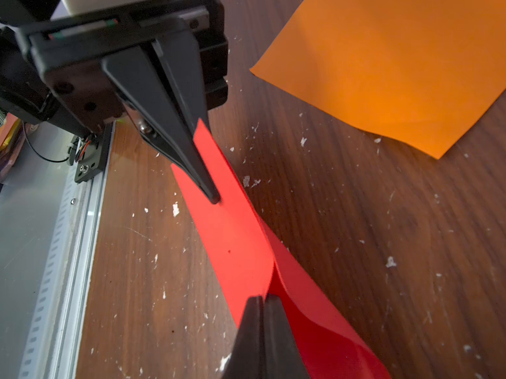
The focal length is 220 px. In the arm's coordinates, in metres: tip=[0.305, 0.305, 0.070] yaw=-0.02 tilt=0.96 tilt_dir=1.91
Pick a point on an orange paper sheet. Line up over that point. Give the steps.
Orange paper sheet: pixel (404, 60)
Spot straight below the gripper: (295, 302)
Error right in the picture ~ 0.093 m
Error up in the picture ~ 0.147 m
Picture right, in the arm's axes = (cos(yaw), sin(yaw)) = (cos(-0.02), sin(-0.02)) = (1.000, -0.020)
Picture up, in the arm's axes = (-sin(yaw), cos(yaw)) = (0.020, 1.000)
Move = error right * picture right + error up * picture up = 0.093 * (1.000, -0.020) + 0.147 * (0.020, 1.000) = (0.096, 0.145) m
Goal = tip + move = (0.305, 0.305) + (0.096, 0.145) = (0.401, 0.450) m
Length of the move = sqrt(0.096**2 + 0.145**2) = 0.174 m
Lined up already (within 0.02 m)? 0.174 >= 0.02, so no
